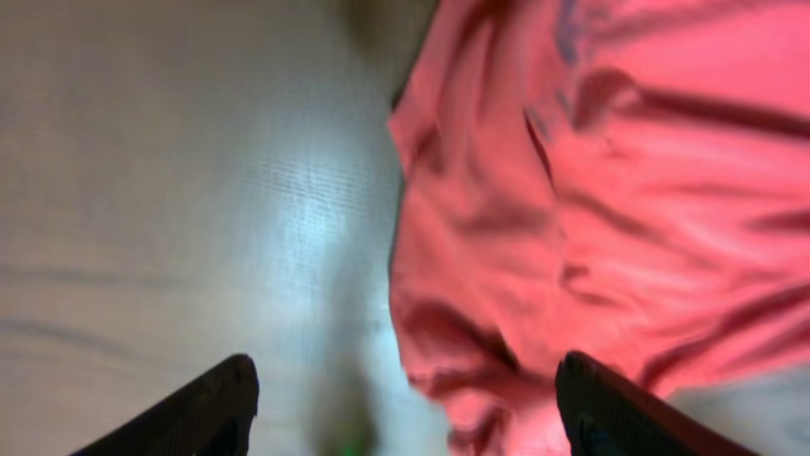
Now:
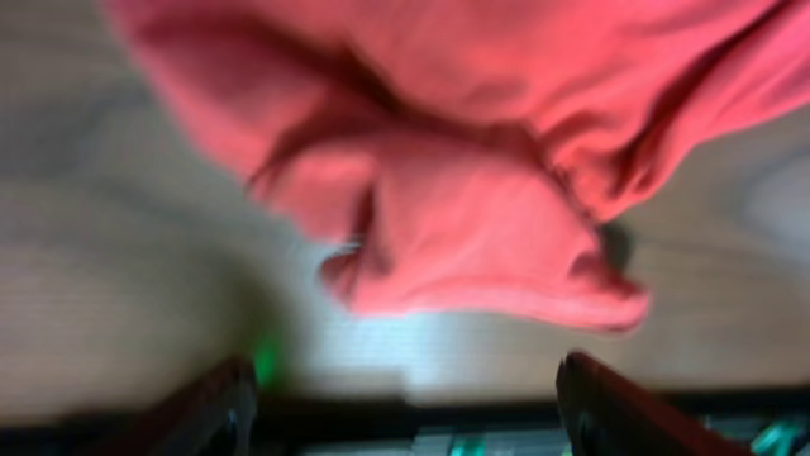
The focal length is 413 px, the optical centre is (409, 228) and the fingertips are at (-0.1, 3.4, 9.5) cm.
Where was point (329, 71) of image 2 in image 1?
[487, 349]
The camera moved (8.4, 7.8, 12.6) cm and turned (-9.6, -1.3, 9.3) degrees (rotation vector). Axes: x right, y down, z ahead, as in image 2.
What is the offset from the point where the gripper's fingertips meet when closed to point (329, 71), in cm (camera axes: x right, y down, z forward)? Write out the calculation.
Match in image 1: (487, 349)
Lens distortion: small
Corrected for the turn = (487, 349) rotated by (9.6, 1.3, -9.3) degrees = (507, 263)
Parallax in y = 263 - 71 = 192 px
Pixels from centre = 263 - 228 = 35 px
Depth = (focal length * move down - pixels from centre * move ahead) / parallax = (413 * 7.8 - 35 * 12.6) / 192 = (3221.4 - 441) / 192 = 2780.4 / 192 = 14.5 cm
Right of the camera = (x - centre x) * depth / focal length = (329 - 409) * 14.5 / 413 = -2.8 cm
Down from the camera = (y - centre y) * depth / focal length = (71 - 228) * 14.5 / 413 = -5.5 cm
From the fingertips = (right, down, depth) - fingertips = (-2.8, -5.5, 14.5) - (-0.1, 3.4, 9.5) = (-2.7, -8.9, 5.0) cm
Would the fingertips close on that exact spot? no
